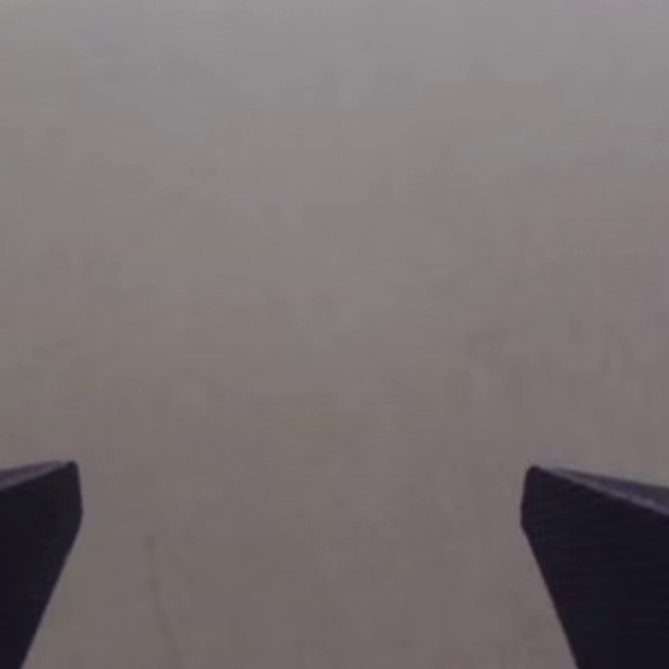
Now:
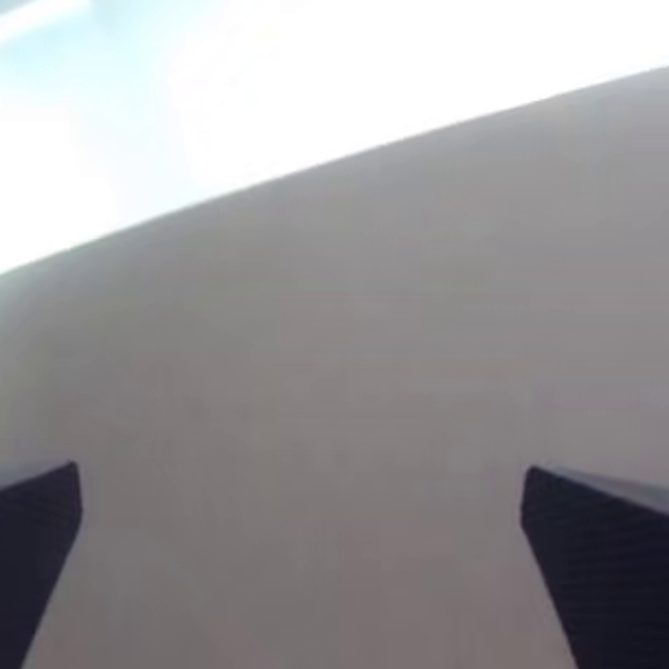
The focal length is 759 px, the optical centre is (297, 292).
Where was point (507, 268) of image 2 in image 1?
[243, 71]
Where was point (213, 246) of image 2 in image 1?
out of view
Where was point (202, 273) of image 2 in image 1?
out of view
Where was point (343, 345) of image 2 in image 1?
[17, 169]
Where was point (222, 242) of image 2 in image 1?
out of view
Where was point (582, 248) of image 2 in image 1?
[346, 52]
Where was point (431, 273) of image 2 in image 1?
[140, 72]
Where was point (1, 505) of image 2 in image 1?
on the gripper
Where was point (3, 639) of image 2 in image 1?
on the gripper
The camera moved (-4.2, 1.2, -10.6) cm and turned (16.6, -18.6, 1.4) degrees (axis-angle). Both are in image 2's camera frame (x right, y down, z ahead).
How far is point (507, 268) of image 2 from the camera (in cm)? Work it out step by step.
Same point in image 1: (243, 71)
Lens distortion: too large to triangulate
Estimated depth: about 44.2 cm
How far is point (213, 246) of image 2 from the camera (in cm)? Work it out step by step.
Same point in image 1: out of view, so can't triangulate
Estimated depth: about 52.7 cm
